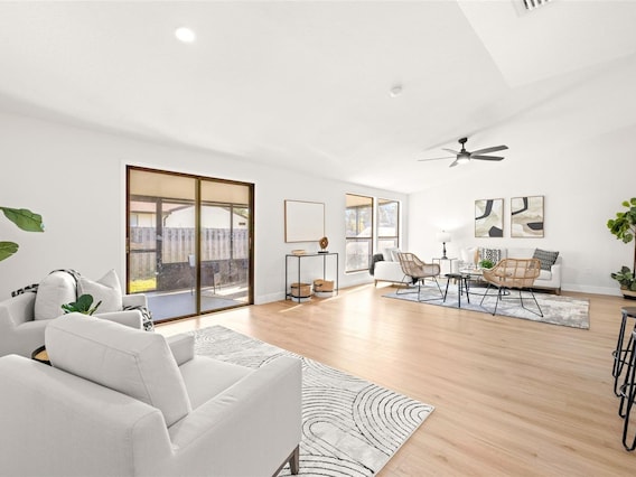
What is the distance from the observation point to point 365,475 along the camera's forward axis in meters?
1.56

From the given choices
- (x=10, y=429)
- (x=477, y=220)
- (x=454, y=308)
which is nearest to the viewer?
(x=10, y=429)

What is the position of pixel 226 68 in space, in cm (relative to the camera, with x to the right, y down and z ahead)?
(-82, -153, 281)

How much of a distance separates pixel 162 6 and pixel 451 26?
7.38 feet

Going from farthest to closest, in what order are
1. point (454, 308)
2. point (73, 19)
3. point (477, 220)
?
point (477, 220)
point (454, 308)
point (73, 19)

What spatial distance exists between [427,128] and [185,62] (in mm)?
3384

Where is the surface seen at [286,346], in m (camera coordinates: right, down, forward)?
(-0.34, 1.16, 3.36)

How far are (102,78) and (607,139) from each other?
836 cm

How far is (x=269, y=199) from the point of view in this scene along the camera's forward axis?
542 centimetres

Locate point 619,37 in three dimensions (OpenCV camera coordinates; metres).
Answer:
(3.05, -2.03, 3.09)

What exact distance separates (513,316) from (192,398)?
15.0ft

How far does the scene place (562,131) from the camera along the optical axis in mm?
5658

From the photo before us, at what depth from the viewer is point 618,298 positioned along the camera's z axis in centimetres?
569

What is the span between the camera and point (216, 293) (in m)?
4.86

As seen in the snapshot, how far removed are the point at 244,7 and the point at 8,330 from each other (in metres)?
2.85

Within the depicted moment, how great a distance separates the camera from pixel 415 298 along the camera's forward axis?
578 cm

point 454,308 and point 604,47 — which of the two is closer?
point 604,47

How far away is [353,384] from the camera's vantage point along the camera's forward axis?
249 centimetres

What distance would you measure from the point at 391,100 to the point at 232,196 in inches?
109

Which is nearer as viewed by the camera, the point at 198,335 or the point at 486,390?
the point at 486,390

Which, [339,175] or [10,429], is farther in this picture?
[339,175]

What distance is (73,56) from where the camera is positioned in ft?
8.08

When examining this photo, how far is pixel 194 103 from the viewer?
10.7 feet
